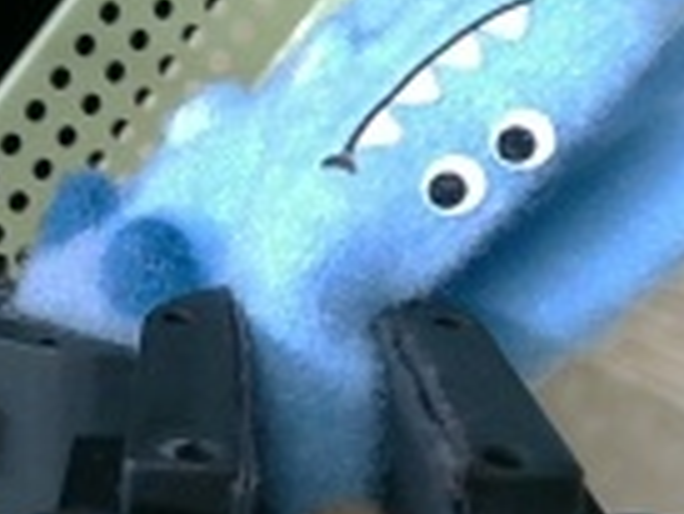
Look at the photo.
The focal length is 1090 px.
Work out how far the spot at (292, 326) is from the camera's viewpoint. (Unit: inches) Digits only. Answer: 3.8
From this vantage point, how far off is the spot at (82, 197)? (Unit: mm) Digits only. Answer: 138
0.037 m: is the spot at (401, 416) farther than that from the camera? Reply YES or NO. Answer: YES
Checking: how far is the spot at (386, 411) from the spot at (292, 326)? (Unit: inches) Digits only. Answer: 0.4
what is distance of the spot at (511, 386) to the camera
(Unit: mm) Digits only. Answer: 87
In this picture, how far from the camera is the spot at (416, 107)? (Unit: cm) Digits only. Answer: 9.6
